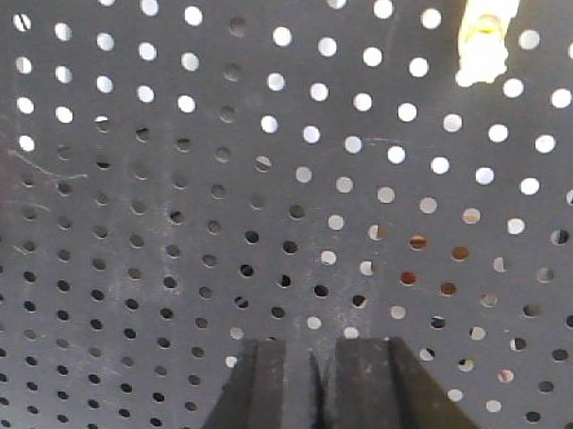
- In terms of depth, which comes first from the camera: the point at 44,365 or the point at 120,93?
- the point at 120,93
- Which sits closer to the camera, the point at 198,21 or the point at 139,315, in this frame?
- the point at 198,21
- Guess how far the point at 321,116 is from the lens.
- 23.2 centimeters
